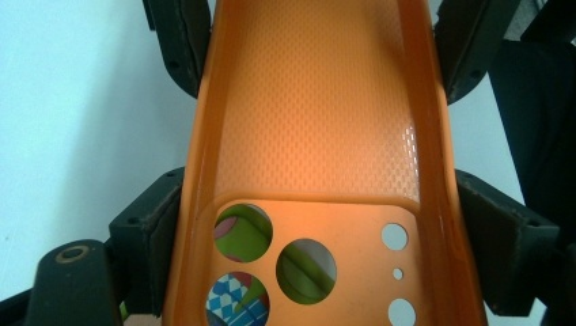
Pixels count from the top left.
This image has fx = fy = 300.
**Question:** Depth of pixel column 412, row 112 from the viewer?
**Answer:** About 8.9 cm

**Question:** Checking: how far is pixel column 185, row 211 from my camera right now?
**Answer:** About 7.3 cm

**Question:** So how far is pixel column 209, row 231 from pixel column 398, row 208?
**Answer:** About 5.0 cm

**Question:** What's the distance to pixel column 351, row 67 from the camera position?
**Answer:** About 9.6 cm

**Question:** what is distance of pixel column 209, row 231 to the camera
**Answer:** About 7.7 cm

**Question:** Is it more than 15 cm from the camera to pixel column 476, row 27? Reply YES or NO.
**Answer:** NO

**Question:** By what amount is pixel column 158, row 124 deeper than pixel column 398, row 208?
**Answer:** About 8.1 cm

